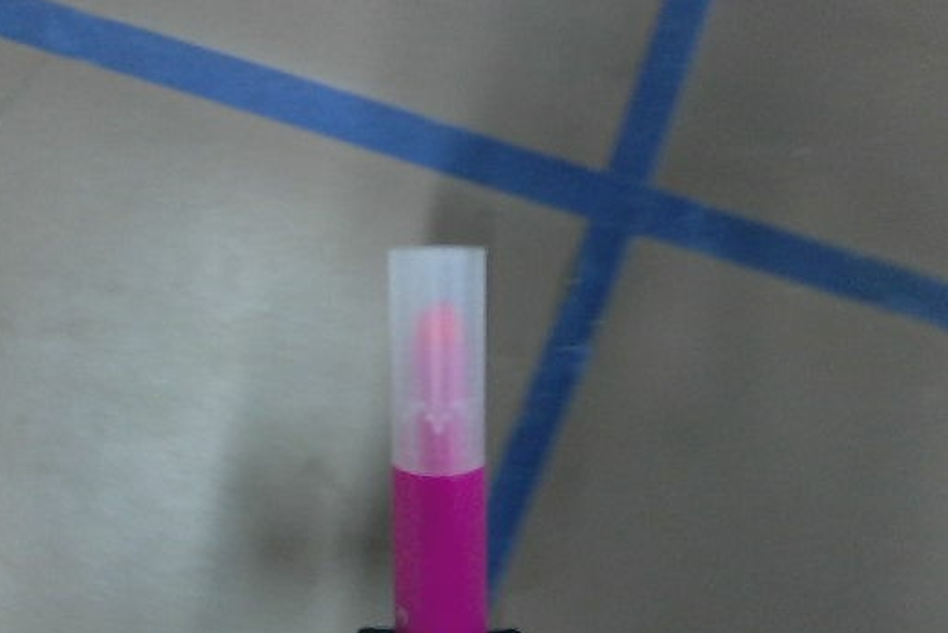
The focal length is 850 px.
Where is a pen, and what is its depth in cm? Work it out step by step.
Position in the image: (436, 281)
Endpoints: (394, 524), (483, 524)
Span in pixels = 483 − 394 = 89 px
Physical span ≈ 1.5 cm
Depth = focal length × physical span ÷ span in pixels = 850 × 1.5 ÷ 89 = 14.3 cm
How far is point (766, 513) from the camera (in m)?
0.19
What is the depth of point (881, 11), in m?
0.18
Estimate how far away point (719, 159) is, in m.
0.18
